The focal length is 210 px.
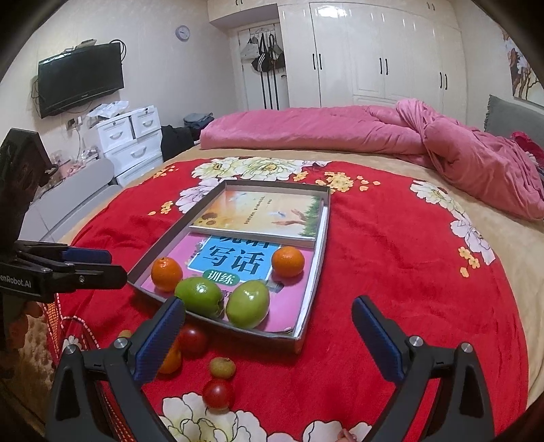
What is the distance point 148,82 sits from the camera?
53.68 inches

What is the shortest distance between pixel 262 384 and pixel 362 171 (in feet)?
1.55

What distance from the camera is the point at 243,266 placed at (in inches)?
10.55

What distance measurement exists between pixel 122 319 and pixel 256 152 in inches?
26.57

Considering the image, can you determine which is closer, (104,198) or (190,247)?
(190,247)

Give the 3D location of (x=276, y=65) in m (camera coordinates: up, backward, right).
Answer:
(2.633, -2.389, 0.098)

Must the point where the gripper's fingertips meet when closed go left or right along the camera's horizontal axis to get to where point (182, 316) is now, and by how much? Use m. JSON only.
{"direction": "left", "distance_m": 0.050}

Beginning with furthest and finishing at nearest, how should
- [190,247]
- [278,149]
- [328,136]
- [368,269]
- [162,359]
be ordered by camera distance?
1. [278,149]
2. [328,136]
3. [190,247]
4. [368,269]
5. [162,359]

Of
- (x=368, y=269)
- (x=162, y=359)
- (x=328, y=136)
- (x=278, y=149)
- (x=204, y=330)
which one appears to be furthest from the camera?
(x=278, y=149)

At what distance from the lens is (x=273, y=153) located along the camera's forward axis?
0.69m

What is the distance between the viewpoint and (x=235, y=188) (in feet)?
1.42

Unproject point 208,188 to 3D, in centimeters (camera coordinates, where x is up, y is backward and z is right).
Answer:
(11.5, -46.4, -14.3)

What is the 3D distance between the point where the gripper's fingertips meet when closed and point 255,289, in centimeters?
6.7

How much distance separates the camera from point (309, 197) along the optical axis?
15.22 inches

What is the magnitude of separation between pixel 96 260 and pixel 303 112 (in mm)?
937

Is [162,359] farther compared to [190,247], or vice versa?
[190,247]

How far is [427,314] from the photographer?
0.17m

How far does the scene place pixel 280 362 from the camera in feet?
0.55

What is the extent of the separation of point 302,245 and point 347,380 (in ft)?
0.61

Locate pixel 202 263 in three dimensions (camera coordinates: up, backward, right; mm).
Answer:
(-36, -277, -93)

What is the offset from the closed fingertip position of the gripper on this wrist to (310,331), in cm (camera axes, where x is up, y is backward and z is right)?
(-5.6, -5.9, 3.9)

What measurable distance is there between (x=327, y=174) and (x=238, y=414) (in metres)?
0.48

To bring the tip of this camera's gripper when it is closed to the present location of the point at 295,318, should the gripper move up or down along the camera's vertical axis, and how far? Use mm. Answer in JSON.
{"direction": "down", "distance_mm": 47}

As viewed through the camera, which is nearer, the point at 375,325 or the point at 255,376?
the point at 375,325

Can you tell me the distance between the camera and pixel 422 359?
0.05 meters

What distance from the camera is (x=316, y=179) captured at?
44.9 centimetres

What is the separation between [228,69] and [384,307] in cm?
360.6
